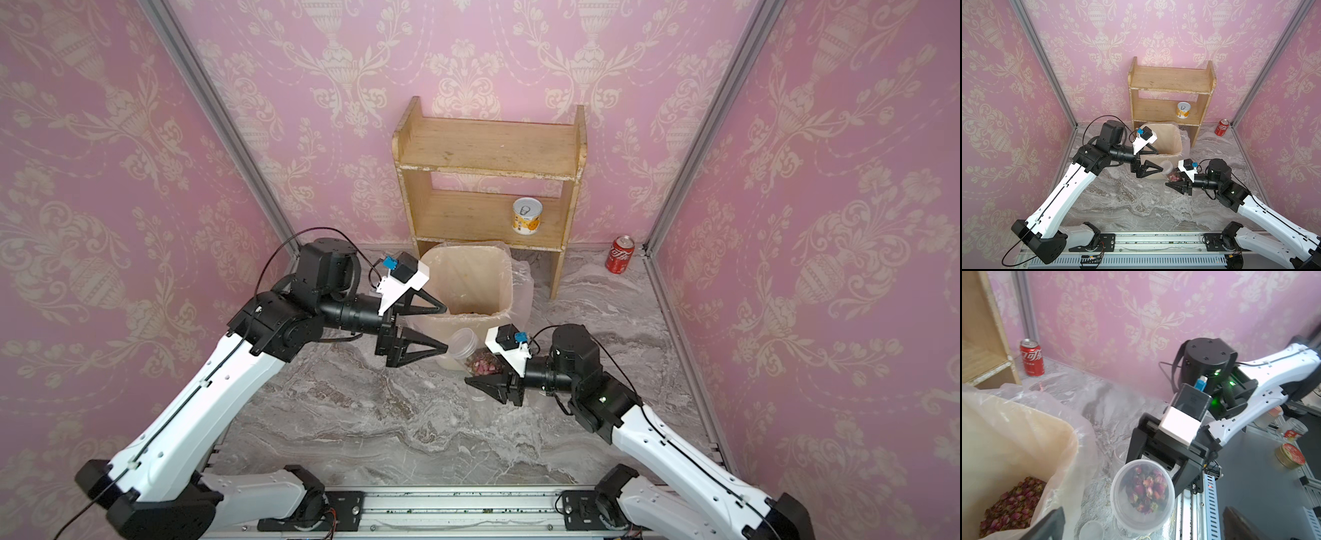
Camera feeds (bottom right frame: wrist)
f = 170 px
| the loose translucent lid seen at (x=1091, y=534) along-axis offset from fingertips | 7.0 inches |
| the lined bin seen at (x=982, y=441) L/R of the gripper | Left |
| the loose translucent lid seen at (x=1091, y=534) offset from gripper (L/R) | 4.8 inches to the left |
